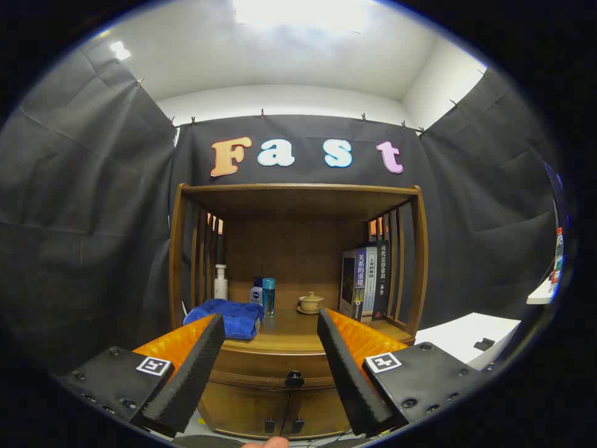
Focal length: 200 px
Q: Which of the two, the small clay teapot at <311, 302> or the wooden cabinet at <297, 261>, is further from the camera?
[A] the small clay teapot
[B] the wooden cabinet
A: [B] the wooden cabinet
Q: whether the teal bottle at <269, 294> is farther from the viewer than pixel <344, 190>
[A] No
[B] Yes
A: [B] Yes
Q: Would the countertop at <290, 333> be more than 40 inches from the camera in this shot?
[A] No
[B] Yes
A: [A] No
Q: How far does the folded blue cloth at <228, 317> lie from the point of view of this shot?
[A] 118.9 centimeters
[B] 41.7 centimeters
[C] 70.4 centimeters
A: [B] 41.7 centimeters
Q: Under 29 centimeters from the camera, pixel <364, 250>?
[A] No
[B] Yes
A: [A] No
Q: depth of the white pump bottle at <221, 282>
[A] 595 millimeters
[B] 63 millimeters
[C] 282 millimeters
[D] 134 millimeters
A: [A] 595 millimeters
